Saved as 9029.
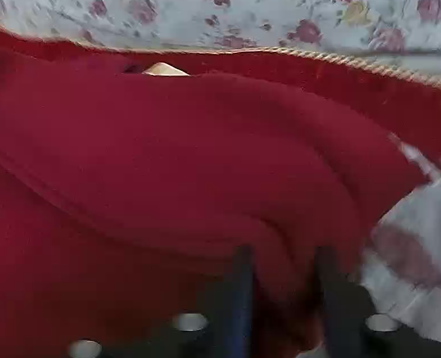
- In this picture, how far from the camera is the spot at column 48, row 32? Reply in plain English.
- The picture puts the spot at column 48, row 32 at a depth of 0.444 meters.
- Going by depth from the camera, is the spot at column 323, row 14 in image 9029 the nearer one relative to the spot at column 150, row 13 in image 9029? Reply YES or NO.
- YES
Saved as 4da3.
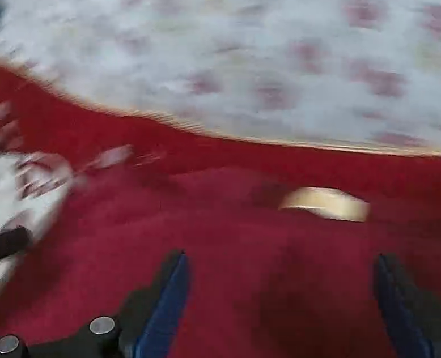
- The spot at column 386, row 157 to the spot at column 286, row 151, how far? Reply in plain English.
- The actual distance between the spot at column 386, row 157 and the spot at column 286, row 151 is close to 0.090 meters.
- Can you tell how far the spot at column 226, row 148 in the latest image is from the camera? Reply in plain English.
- Seen from the camera, the spot at column 226, row 148 in the latest image lies at a depth of 0.334 meters.
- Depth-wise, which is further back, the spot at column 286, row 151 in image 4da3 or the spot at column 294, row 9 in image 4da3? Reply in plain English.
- Between the spot at column 286, row 151 in image 4da3 and the spot at column 294, row 9 in image 4da3, the object deeper in the scene is the spot at column 286, row 151 in image 4da3.
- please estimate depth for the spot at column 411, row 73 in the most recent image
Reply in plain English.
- The spot at column 411, row 73 in the most recent image is at a depth of 0.220 meters.
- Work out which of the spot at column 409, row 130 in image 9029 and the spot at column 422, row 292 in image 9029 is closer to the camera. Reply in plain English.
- For the spot at column 409, row 130 in image 9029 versus the spot at column 422, row 292 in image 9029, closer to the camera is the spot at column 422, row 292 in image 9029.
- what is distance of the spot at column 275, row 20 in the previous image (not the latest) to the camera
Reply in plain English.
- The depth of the spot at column 275, row 20 in the previous image (not the latest) is 0.300 meters.
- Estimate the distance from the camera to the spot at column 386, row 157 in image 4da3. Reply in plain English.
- The camera sees the spot at column 386, row 157 in image 4da3 at a depth of 0.258 meters.
